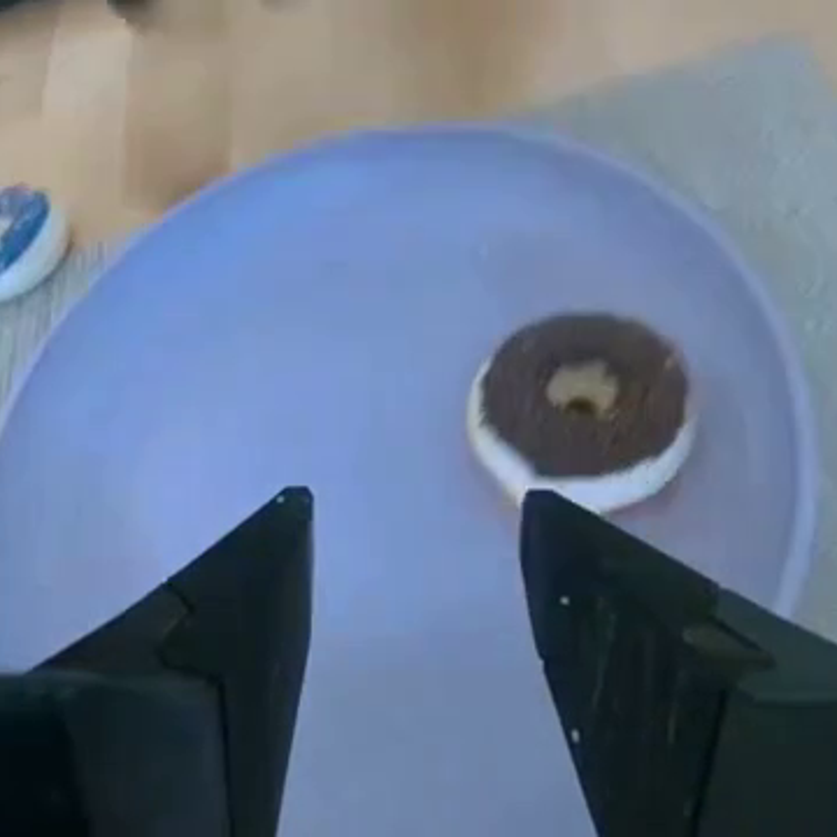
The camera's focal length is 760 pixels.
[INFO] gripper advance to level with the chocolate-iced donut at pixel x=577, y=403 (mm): 70
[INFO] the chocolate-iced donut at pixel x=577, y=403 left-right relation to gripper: right
